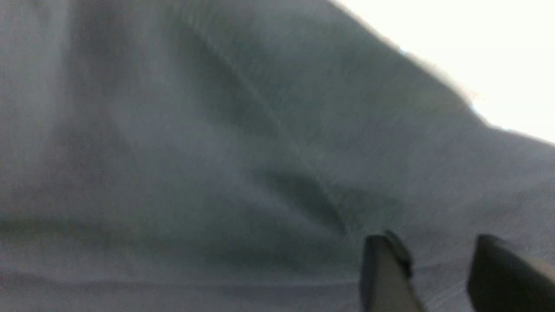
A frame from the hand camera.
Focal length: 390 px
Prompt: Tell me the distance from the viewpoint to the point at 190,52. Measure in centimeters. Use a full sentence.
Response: The distance from the camera to the point at 190,52 is 15.0 cm.

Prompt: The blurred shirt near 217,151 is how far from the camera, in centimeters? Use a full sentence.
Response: The camera sees the blurred shirt near 217,151 at a depth of 15.9 cm.

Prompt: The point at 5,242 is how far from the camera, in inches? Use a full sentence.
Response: Relative to the camera, the point at 5,242 sits at a depth of 6.8 in.

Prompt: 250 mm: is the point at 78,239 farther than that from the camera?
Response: Nope.

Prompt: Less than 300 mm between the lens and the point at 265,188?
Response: Yep.

